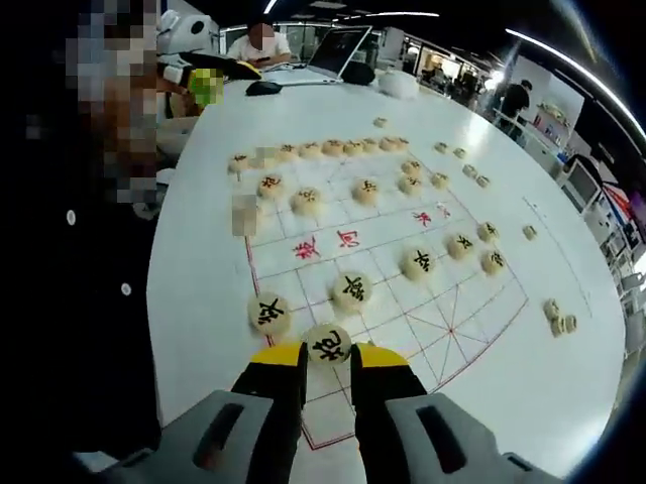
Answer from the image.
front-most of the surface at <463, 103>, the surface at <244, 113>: the surface at <244, 113>
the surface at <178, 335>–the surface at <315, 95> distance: 56.5 cm
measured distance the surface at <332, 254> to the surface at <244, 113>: 36.9 cm
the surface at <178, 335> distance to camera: 11.3 cm
